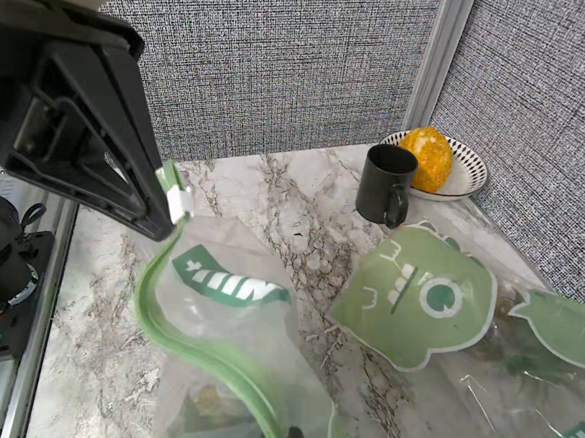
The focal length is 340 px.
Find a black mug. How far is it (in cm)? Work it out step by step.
Location: (379, 201)
Edge pixels: (361, 178), (406, 190)
Size in pixels = √((406 − 361)² + (190 − 178)²) = 47 px
Physical size ≈ 7.5 cm
Depth = focal length × physical size ÷ size in pixels = 340 × 7.5 ÷ 47 = 54.3 cm
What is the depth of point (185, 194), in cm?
15.4
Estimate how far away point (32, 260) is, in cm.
48.9
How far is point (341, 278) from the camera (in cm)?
51.7
